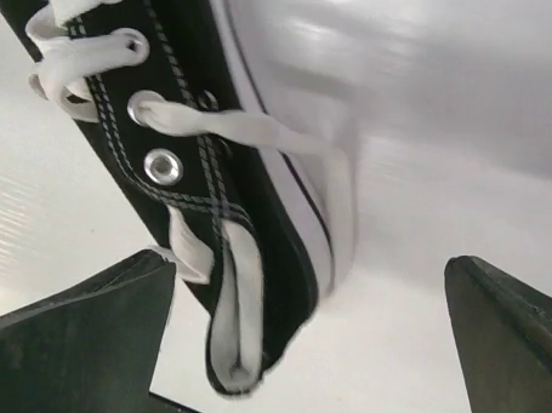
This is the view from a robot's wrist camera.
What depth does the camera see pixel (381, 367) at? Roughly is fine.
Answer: Its depth is about 0.25 meters.
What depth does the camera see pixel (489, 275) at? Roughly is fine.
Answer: Its depth is about 0.11 meters.
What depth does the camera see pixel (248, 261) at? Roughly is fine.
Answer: Its depth is about 0.17 meters.
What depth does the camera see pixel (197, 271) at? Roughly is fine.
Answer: Its depth is about 0.18 meters.
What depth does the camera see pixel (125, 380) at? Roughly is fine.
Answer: Its depth is about 0.12 meters.
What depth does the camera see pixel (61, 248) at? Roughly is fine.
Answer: Its depth is about 0.29 meters.
